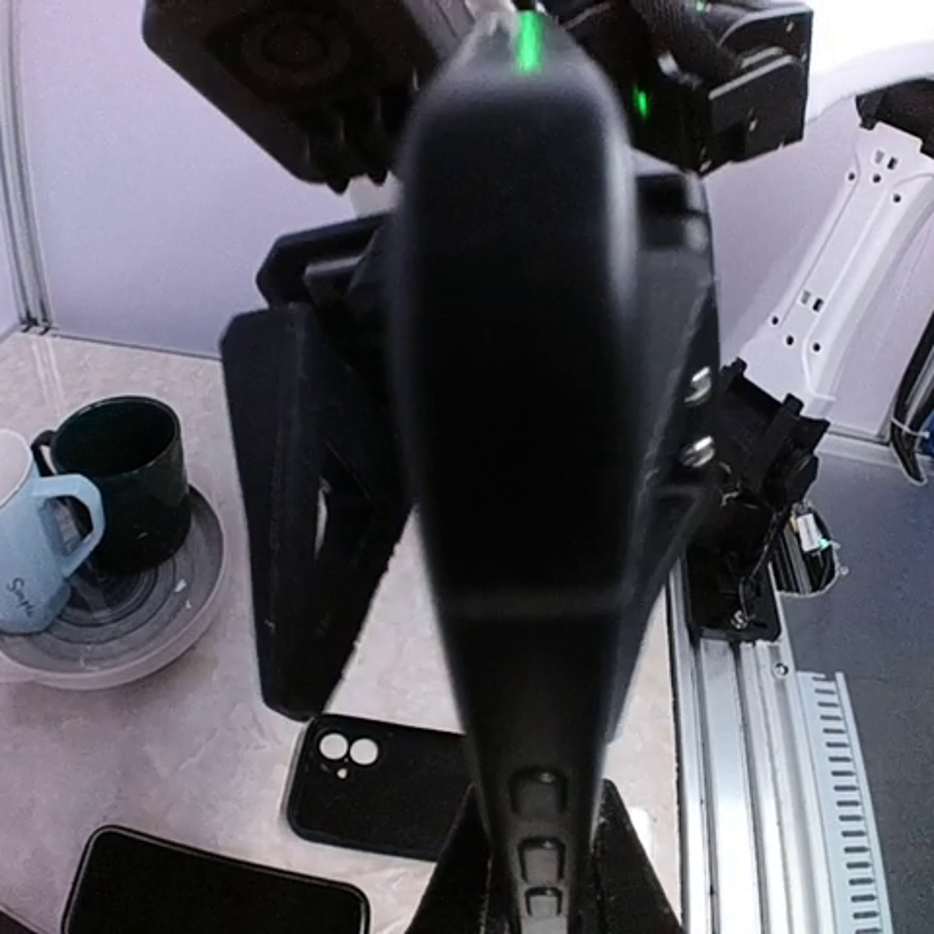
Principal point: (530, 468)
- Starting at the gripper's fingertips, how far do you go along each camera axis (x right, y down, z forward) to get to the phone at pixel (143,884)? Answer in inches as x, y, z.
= (-7.6, 6.1, 6.4)
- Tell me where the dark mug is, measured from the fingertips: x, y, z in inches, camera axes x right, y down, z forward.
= (-11.1, -2.7, 12.6)
